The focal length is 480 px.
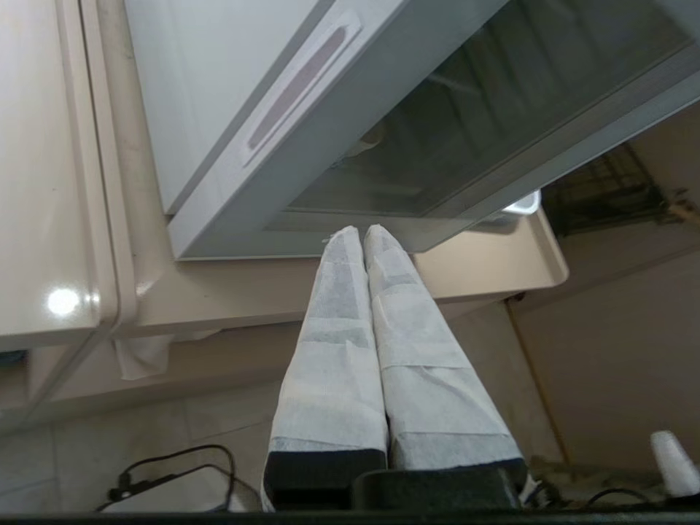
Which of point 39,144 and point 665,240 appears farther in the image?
point 665,240

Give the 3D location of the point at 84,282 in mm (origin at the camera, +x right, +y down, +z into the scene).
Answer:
(-240, 18, 415)

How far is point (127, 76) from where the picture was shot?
1.761ft

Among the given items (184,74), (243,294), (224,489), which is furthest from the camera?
(224,489)

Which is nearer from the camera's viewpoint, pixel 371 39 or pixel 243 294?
pixel 371 39

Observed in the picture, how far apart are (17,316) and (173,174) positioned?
0.607 feet

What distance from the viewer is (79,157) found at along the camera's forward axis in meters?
0.441

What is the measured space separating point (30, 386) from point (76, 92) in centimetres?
50.5

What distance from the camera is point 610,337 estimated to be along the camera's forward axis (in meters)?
2.216

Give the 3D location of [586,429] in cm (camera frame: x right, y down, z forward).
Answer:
(112.3, 79.6, 232.2)

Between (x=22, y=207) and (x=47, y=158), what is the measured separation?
0.060 metres

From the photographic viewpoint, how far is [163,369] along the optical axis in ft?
2.992

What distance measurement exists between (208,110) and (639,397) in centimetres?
234.7

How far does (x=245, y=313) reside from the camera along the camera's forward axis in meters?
0.511

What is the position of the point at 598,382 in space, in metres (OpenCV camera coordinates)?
(1.147, 0.558, 2.268)

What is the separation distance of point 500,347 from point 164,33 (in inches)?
88.18

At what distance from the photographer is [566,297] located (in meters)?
2.344

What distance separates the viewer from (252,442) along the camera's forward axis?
1.432m

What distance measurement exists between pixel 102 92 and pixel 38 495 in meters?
1.016

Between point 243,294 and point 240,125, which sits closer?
point 240,125

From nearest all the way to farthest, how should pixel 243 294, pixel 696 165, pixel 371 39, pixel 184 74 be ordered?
pixel 371 39 → pixel 184 74 → pixel 243 294 → pixel 696 165

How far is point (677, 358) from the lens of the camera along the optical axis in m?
2.034

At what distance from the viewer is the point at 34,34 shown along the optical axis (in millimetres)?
488
